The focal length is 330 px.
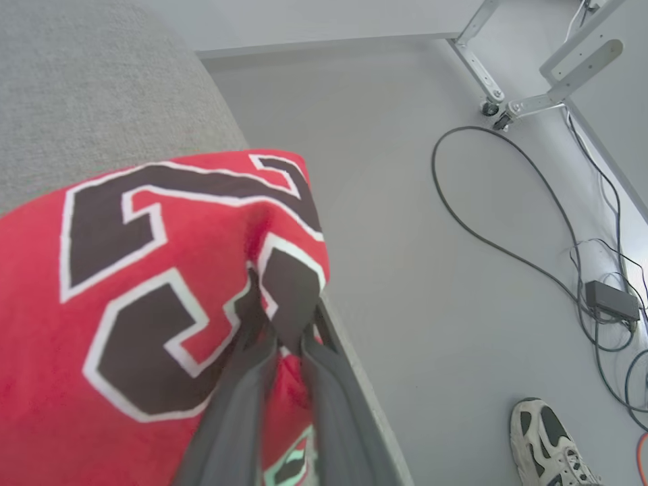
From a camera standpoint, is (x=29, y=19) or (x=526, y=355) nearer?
(x=29, y=19)

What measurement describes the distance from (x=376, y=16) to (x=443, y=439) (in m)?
0.76

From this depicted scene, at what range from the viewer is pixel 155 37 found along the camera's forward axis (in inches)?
8.81

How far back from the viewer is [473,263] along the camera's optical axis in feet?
1.97

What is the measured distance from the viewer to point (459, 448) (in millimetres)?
482

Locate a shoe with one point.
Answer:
[549, 439]

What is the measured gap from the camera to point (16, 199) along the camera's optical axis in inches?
5.64

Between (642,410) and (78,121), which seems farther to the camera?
(642,410)

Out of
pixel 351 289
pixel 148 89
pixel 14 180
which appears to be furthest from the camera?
pixel 351 289

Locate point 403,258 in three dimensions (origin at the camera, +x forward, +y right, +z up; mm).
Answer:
(562, 127, -27)

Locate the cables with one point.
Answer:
[495,237]

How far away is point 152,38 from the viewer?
222mm

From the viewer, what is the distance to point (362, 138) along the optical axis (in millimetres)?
636

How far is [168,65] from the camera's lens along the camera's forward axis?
8.54 inches

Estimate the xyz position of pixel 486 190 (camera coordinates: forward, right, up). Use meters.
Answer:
(0.681, 0.312, 0.101)

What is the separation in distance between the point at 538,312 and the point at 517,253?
0.11 meters

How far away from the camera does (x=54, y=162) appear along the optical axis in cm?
15.7

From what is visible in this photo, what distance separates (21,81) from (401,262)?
0.51 metres

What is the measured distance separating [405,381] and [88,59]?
1.674 ft
